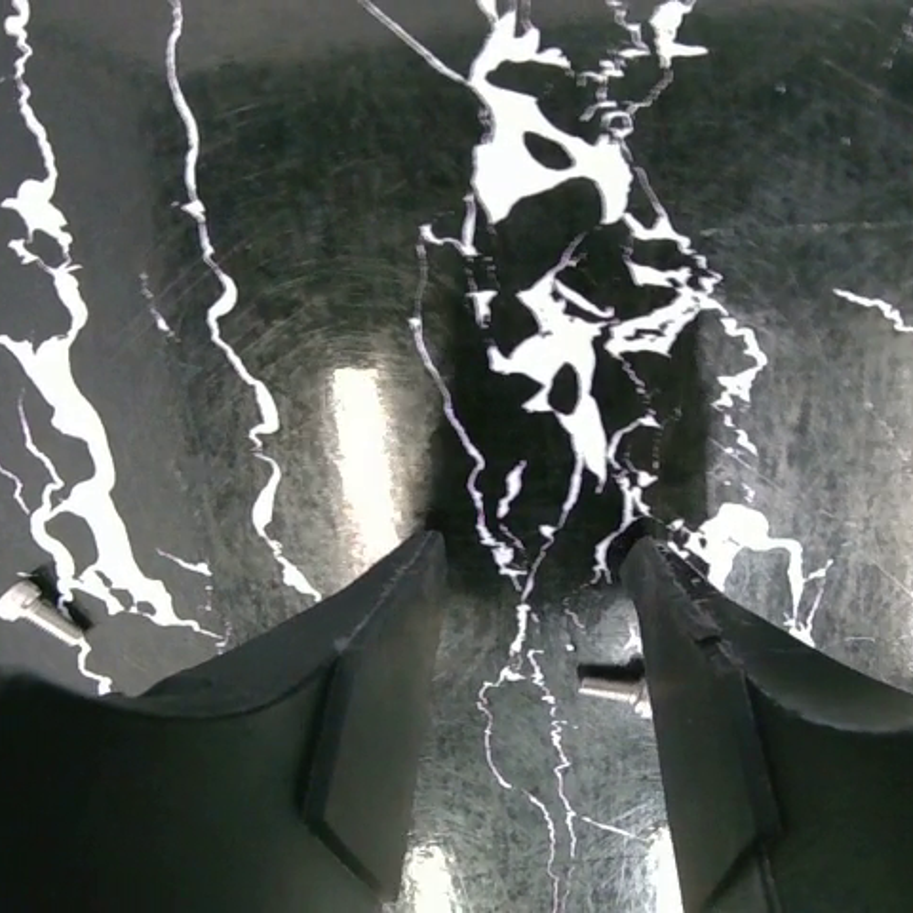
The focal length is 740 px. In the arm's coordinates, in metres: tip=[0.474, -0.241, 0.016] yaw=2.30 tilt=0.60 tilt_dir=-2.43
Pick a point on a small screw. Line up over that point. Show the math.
Small screw: at (23, 603)
Going straight down, the gripper lands at: (539, 553)
Error right in the image: about -0.106 m
Error up in the image: about -0.012 m
Image right, in the arm's axes = (cos(yaw), sin(yaw)) = (cos(2.30), sin(2.30)) = (-0.666, 0.746)
Image up, in the arm's axes = (-sin(yaw), cos(yaw)) = (-0.746, -0.666)
Move = error right * image right + error up * image up = -0.106 * (-0.666, 0.746) + (-0.012) * (-0.746, -0.666) = (0.080, -0.071) m
Goal = tip + move = (0.474, -0.241) + (0.080, -0.071) = (0.554, -0.312) m
Length of the move = sqrt(0.080^2 + (-0.071)^2) = 0.107 m
Lined up before the move (within 0.02 m)? 0.107 >= 0.02, so no
